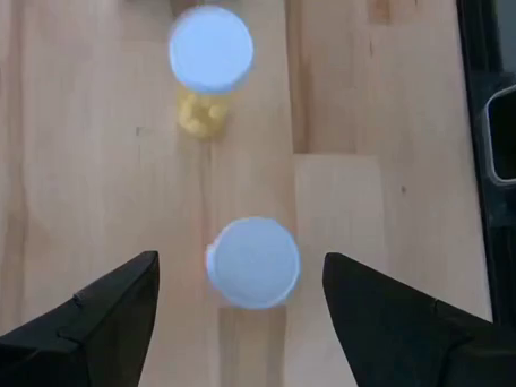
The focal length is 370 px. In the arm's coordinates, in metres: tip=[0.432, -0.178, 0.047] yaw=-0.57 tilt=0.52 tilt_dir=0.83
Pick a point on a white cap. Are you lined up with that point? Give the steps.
White cap: pixel (252, 263)
Spot straight below the gripper: (248, 270)
Error right in the picture: about 0.000 m
Error up in the picture: about 0.002 m
Picture right, in the arm's axes = (cos(yaw), sin(yaw)) = (cos(-0.57), sin(-0.57)) = (0.842, -0.540)
Picture up, in the arm's axes = (-sin(yaw), cos(yaw)) = (0.540, 0.842)
Move = error right * picture right + error up * picture up = 0.000 * (0.842, -0.540) + 0.002 * (0.540, 0.842) = (0.001, 0.002) m
New position = tip + move = (0.432, -0.178) + (0.001, 0.002) = (0.433, -0.176) m
Distance to move = sqrt(0.001^2 + 0.002^2) = 0.002 m
Lined up (within 0.02 m)? 0.002 < 0.02, so yes
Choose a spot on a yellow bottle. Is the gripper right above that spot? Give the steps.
Yellow bottle: pixel (211, 51)
Spot straight below the gripper: (248, 270)
Error right in the picture: about -0.012 m
Error up in the picture: about 0.067 m
Picture right, in the arm's axes = (cos(yaw), sin(yaw)) = (cos(-0.57), sin(-0.57)) = (0.842, -0.540)
Picture up, in the arm's axes = (-sin(yaw), cos(yaw)) = (0.540, 0.842)
Move = error right * picture right + error up * picture up = -0.012 * (0.842, -0.540) + 0.067 * (0.540, 0.842) = (0.026, 0.063) m
New position = tip + move = (0.432, -0.178) + (0.026, 0.063) = (0.458, -0.115) m
Distance to move = sqrt(0.026^2 + 0.063^2) = 0.068 m
Lined up (within 0.02 m)? 0.068 >= 0.02, so no
